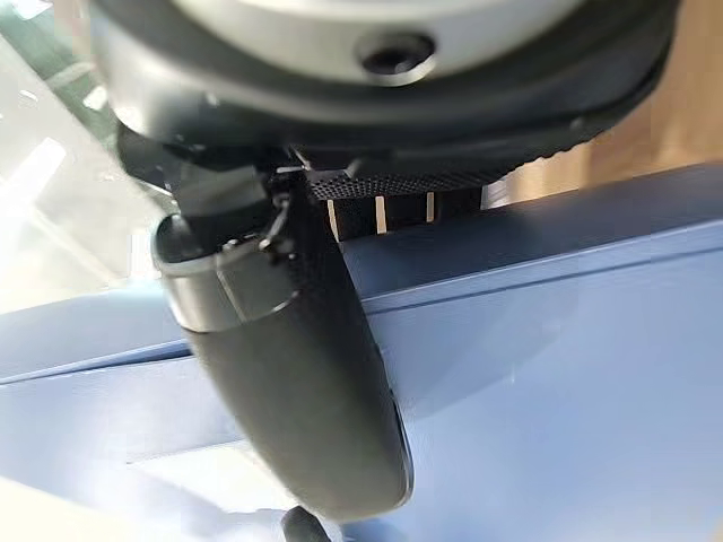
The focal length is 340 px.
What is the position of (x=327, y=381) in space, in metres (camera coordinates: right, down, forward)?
(-0.006, 0.019, 0.067)

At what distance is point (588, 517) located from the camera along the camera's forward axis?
0.14m

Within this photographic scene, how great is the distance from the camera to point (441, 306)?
0.09 m

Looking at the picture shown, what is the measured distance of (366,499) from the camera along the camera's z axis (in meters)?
0.09

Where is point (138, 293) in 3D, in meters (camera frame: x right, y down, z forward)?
(-0.077, 0.004, 0.119)

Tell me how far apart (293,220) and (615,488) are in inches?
6.20

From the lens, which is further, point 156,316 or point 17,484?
point 17,484

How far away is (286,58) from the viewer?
0.145 feet

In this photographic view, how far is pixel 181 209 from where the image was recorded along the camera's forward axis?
0.192 ft

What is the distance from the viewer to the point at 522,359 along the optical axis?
96mm

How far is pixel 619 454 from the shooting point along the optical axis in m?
0.12

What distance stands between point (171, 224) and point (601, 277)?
98 mm

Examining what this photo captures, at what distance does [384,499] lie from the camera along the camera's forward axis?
88mm

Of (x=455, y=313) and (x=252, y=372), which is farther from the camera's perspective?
(x=455, y=313)

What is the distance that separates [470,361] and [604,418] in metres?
0.05

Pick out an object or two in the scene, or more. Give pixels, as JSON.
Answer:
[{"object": "blue folder", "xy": [542, 361]}]

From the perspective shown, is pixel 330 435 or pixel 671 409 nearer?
pixel 330 435

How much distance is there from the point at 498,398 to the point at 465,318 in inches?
1.29
